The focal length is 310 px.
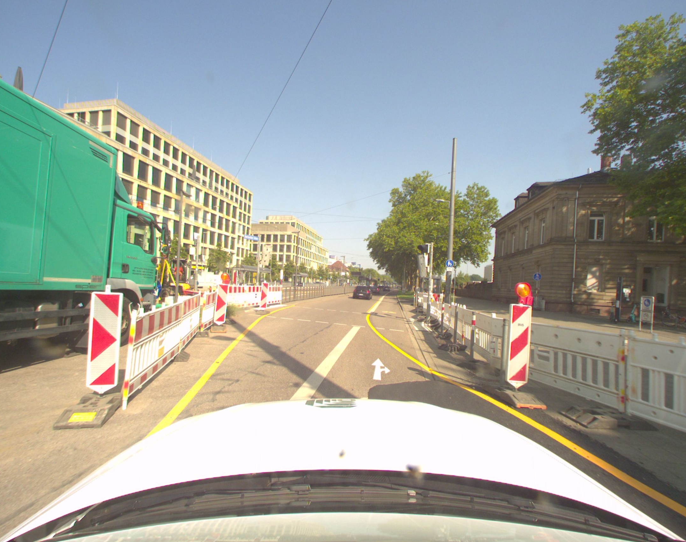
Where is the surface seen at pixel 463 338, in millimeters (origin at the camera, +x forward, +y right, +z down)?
(8133, 3097, 1733)

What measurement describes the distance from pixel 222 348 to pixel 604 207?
29.4m

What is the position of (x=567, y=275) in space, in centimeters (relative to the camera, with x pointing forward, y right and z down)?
(2443, 1699, 36)

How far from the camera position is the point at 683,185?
16.1 metres

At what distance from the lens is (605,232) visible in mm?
24371

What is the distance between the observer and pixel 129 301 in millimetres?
3514

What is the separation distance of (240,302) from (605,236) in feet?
88.4

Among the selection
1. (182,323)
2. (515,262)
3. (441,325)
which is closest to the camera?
(182,323)

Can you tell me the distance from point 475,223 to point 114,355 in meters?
42.4

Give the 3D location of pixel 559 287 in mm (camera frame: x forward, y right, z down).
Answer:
(24520, 16448, 1306)

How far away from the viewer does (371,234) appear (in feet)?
160

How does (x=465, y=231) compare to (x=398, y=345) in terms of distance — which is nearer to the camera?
(x=398, y=345)

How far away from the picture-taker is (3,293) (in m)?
3.74

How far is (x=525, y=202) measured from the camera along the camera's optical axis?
100ft

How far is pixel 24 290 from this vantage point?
4523 millimetres

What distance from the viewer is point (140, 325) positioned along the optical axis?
11.9 feet

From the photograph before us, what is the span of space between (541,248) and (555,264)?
2.88 meters

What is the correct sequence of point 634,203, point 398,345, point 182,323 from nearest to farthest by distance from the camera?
point 182,323 → point 398,345 → point 634,203

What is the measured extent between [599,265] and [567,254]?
7.87 feet

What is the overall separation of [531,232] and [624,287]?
833 cm

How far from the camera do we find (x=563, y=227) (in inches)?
971

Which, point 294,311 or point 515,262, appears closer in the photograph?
point 294,311
